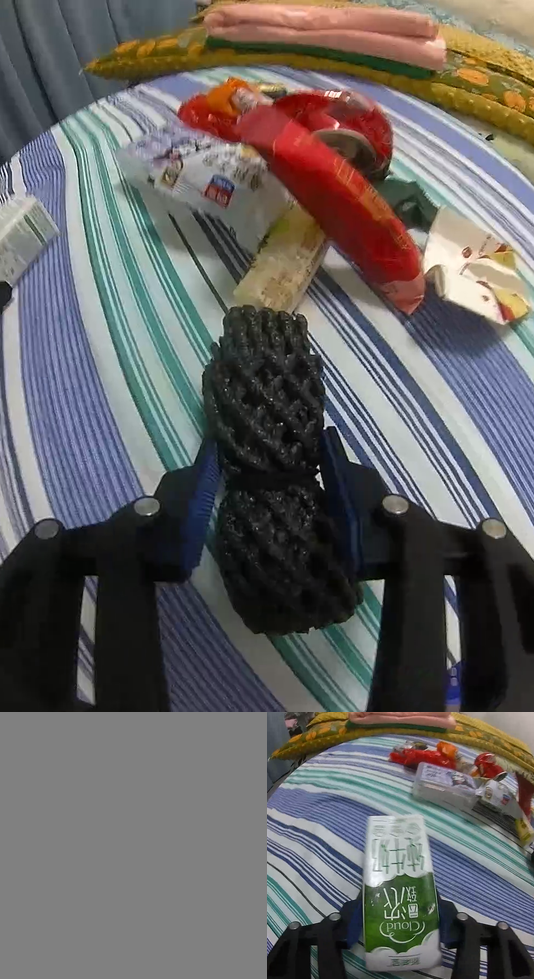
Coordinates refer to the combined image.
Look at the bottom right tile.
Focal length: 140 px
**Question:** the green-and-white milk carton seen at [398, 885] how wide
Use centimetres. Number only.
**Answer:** 5.1

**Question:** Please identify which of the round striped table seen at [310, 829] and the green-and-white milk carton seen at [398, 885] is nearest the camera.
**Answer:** green-and-white milk carton

